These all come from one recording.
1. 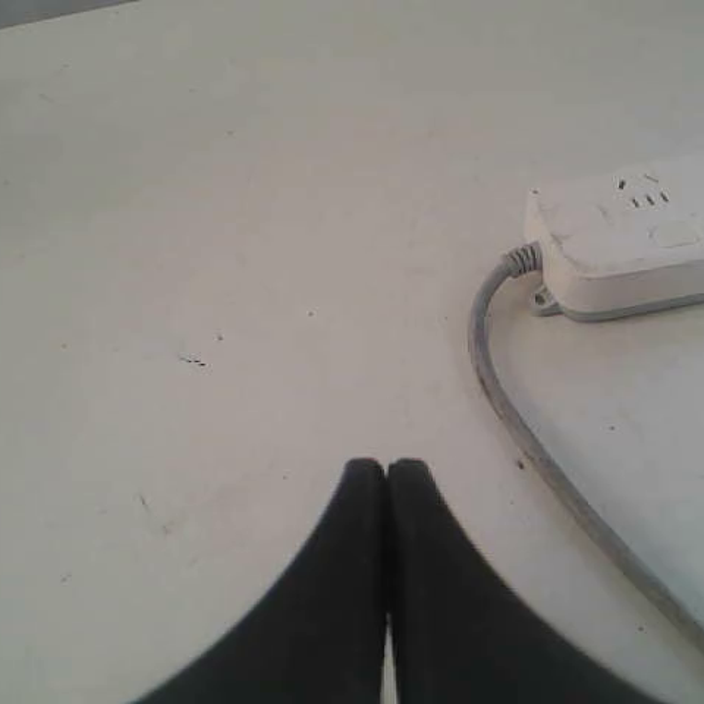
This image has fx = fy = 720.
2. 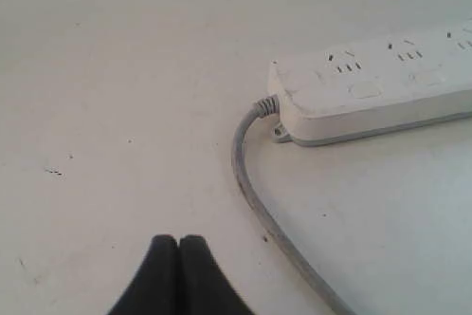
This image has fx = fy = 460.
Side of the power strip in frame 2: right.
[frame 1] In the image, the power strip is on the right.
